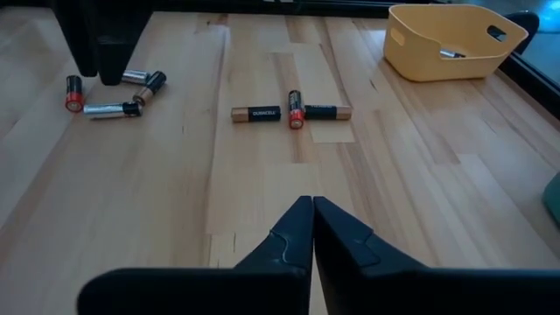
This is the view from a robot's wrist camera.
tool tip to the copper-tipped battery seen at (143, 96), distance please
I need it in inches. 9.7 in
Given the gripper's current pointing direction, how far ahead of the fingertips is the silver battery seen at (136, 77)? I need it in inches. 9.0 in
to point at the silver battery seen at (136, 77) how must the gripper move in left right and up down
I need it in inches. 6.8 in to the left, 1.2 in up
